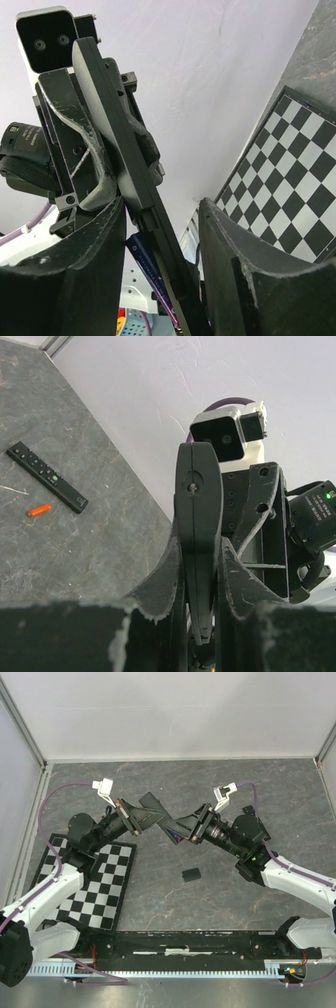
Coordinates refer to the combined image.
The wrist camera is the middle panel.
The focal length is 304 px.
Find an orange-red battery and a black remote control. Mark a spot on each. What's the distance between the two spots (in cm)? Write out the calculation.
Orange-red battery: at (38, 509), depth ~ 46.9 cm
Black remote control: at (198, 497), depth ~ 9.6 cm
Gap in the image plane ~ 25.9 cm
Depth gap = 46.9 - 9.6 = 37.3 cm
Straight-line distance = sqrt(gap in the image plane**2 + depth gap**2) = sqrt(25.9**2 + 37.3**2) = 45.4 cm
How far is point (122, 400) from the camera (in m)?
0.792
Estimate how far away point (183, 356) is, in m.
0.734
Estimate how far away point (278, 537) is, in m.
0.218
